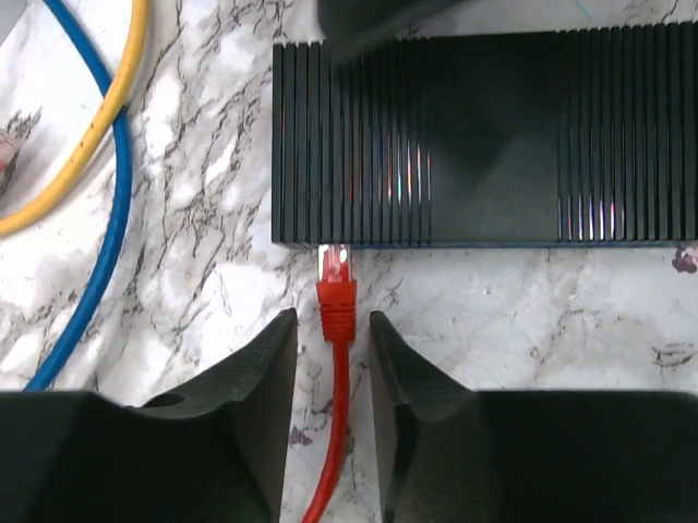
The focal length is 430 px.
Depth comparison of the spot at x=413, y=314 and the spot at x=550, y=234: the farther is the spot at x=413, y=314.
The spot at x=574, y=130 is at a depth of 12.8 cm.
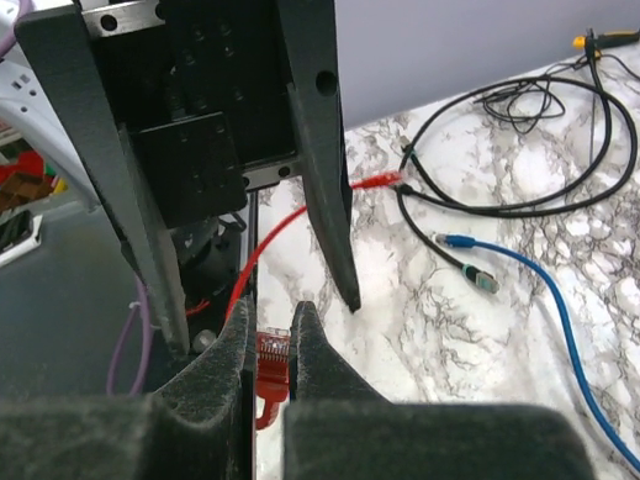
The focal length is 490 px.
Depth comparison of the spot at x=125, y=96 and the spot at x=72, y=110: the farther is the spot at x=125, y=96.
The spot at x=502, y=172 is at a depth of 58.8 cm.
